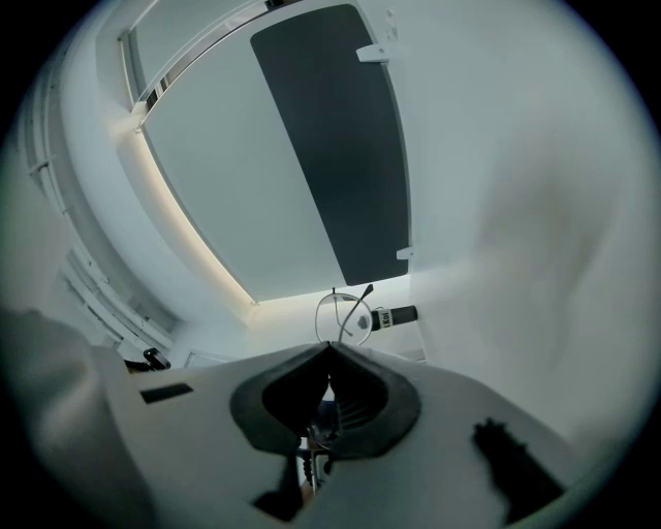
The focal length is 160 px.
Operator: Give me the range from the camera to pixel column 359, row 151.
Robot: 12.5in
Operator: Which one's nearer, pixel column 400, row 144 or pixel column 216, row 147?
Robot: Pixel column 400, row 144
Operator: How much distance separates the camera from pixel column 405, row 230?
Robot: 17.6in
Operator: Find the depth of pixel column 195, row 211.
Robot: 23.6in
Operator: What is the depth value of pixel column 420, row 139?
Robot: 9.7in
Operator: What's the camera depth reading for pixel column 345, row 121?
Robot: 10.8in
